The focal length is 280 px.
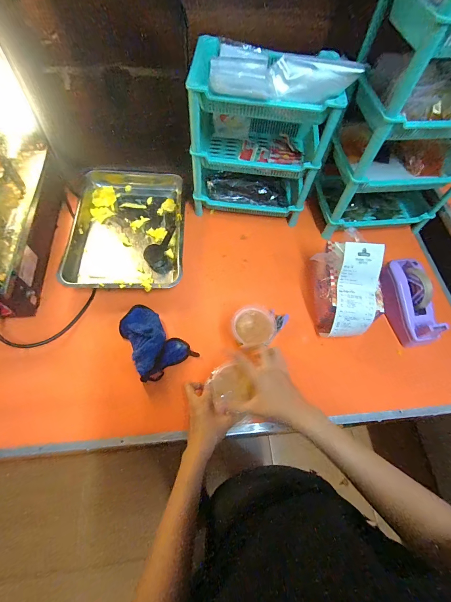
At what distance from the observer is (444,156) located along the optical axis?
70.6 centimetres

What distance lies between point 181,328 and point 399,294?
1.691 ft

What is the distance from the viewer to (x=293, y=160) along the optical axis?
2.314 ft

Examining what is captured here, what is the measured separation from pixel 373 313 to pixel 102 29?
0.891 meters

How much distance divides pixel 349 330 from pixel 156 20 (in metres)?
0.815

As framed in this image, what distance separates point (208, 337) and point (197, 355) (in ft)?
0.168

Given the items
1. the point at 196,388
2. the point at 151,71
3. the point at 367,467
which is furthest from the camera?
the point at 151,71

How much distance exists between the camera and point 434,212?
2.514 ft

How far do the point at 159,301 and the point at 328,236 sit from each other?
510 mm

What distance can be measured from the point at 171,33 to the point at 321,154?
0.450 metres

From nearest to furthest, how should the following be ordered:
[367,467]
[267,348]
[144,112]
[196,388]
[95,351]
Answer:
[367,467] < [267,348] < [196,388] < [95,351] < [144,112]

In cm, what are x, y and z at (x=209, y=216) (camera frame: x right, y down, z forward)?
(-4.4, -23.6, 78.7)

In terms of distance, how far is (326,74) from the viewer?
1.645ft

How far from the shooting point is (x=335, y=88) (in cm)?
51.8

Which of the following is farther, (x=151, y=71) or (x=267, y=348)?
(x=151, y=71)

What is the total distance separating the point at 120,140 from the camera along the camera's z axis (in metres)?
0.837

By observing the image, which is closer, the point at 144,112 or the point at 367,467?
the point at 367,467

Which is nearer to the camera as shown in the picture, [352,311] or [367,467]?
[367,467]

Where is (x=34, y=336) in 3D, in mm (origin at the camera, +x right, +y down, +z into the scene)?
(-439, 81, 644)

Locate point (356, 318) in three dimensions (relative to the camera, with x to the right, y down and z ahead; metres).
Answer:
(0.272, 0.037, 0.585)

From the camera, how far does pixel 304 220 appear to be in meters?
0.808

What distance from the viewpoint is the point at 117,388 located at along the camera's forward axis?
62.6 cm

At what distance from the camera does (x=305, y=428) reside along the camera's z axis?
1.364 ft
